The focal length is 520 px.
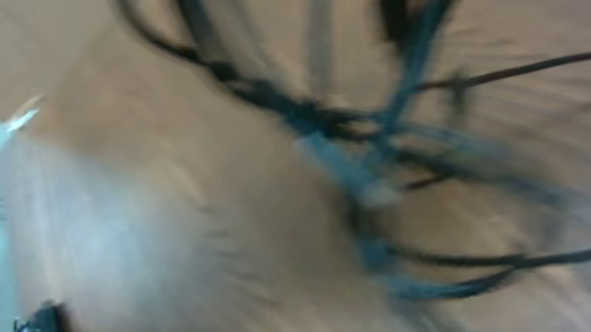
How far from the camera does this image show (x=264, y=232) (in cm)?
46.0

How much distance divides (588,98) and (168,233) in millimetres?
382

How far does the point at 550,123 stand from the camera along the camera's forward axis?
1.247ft

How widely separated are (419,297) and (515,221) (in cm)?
8.3

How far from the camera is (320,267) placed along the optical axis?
0.413 m

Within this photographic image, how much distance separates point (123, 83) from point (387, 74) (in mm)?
401

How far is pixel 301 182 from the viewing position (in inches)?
18.38

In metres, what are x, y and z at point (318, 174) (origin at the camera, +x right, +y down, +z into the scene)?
(0.019, 0.008, 0.460)

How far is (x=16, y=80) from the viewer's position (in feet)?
2.604

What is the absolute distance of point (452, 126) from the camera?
419 millimetres

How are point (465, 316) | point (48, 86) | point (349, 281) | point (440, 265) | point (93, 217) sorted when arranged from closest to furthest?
point (465, 316) → point (440, 265) → point (349, 281) → point (93, 217) → point (48, 86)

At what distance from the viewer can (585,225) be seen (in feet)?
1.102

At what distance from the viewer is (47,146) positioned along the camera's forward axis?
74.5 cm

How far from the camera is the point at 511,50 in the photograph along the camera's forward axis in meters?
0.427

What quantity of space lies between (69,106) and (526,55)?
63.1 centimetres

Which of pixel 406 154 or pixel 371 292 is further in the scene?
pixel 406 154

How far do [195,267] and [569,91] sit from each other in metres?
0.339

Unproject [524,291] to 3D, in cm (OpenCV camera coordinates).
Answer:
(14.3, 7.9, 33.3)

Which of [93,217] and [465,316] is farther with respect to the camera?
[93,217]

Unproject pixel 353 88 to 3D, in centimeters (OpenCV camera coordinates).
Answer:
(5.3, -7.2, 49.1)

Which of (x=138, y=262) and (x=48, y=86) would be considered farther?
(x=48, y=86)

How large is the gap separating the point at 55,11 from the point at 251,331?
61.2 cm

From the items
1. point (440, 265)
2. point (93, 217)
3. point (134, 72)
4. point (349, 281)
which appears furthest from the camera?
point (134, 72)
